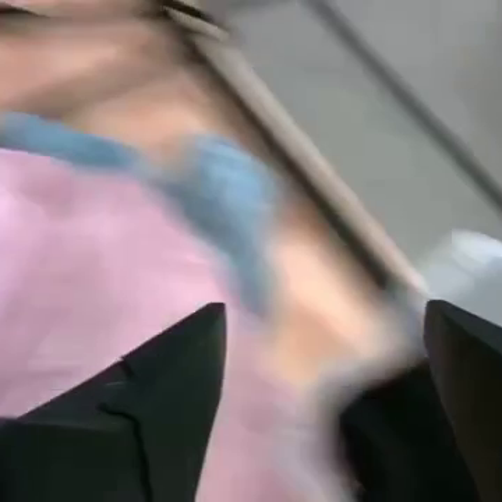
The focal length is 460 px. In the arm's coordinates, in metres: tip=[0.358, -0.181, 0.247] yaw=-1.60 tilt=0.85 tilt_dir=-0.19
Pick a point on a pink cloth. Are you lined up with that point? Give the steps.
Pink cloth: pixel (27, 265)
Where the gripper would land if lowered vertically: (247, 430)
Error right in the picture ≈ -0.136 m
Error up in the picture ≈ 0.073 m
Picture right, in the arm's axes = (cos(yaw), sin(yaw)) = (cos(-1.60), sin(-1.60)) = (-0.029, -1.000)
Picture up, in the arm's axes = (-sin(yaw), cos(yaw)) = (1.000, -0.029)
Move = error right × picture right + error up × picture up = -0.136 × (-0.029, -1.000) + 0.073 × (1.000, -0.029) = (0.077, 0.134) m
New position = tip + move = (0.358, -0.181) + (0.077, 0.134) = (0.435, -0.047) m
Distance to move = √(0.077² + 0.134²) = 0.155 m
Lined up (within 0.02 m)? 0.155 ≥ 0.02, so no
